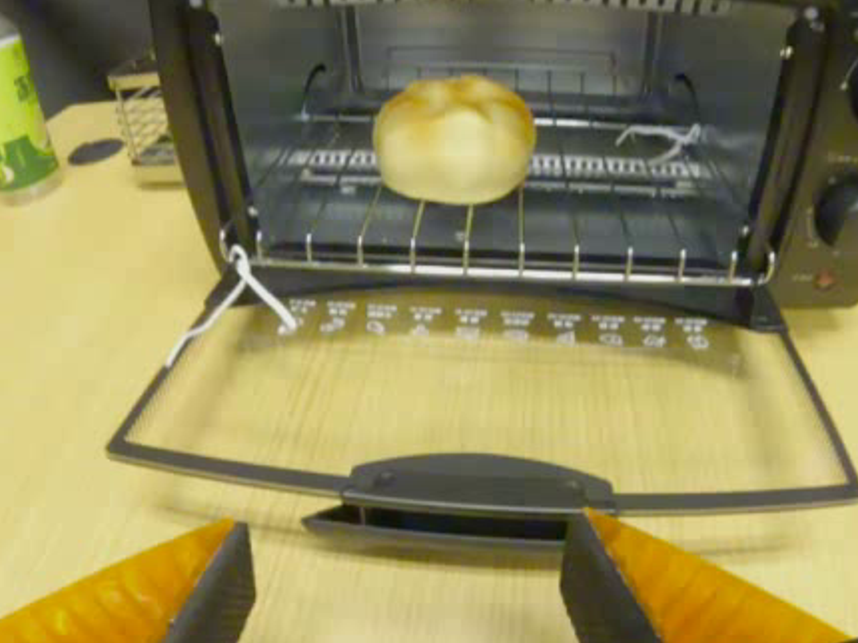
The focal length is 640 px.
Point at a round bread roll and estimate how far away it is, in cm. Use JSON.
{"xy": [453, 136], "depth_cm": 26.5}
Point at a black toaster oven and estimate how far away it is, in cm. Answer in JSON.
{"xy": [837, 128], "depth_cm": 21.3}
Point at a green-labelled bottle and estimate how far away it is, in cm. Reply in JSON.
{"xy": [2, 92], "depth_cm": 39.6}
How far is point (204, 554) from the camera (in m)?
0.125
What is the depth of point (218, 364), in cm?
30.0
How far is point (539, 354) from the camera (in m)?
0.294
